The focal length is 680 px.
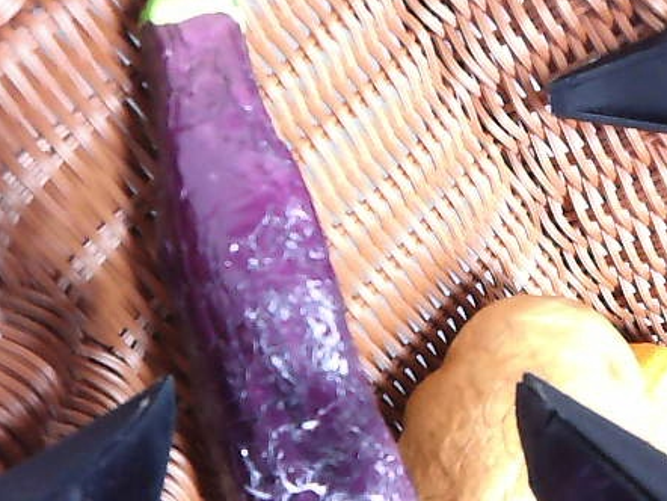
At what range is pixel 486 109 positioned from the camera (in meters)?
0.20

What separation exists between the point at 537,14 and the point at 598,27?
0.050 feet

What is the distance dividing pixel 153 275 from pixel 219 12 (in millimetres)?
54

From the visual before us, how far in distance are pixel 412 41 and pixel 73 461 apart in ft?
0.50

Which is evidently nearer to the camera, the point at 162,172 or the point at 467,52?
the point at 162,172

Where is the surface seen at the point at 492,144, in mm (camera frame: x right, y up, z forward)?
(48, 32, 206)

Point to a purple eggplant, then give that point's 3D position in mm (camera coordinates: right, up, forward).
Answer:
[260, 335], at (-12, -14, 113)

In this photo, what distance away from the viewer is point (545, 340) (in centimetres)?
16.6

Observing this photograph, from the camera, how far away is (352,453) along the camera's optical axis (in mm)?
109

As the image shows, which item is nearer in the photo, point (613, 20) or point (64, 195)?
point (64, 195)

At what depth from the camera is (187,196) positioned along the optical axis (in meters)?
0.12

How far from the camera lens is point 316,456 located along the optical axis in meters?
0.11

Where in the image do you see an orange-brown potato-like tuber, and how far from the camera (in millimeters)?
[471, 423], 145 millimeters

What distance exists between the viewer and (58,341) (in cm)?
12.7

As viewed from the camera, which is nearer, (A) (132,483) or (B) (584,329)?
(A) (132,483)

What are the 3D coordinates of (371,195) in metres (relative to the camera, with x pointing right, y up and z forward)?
(0.010, 0.015, 0.183)

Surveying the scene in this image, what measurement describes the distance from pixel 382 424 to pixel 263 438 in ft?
0.07

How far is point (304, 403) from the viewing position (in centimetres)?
11.0

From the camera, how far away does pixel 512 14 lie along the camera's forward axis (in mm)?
178
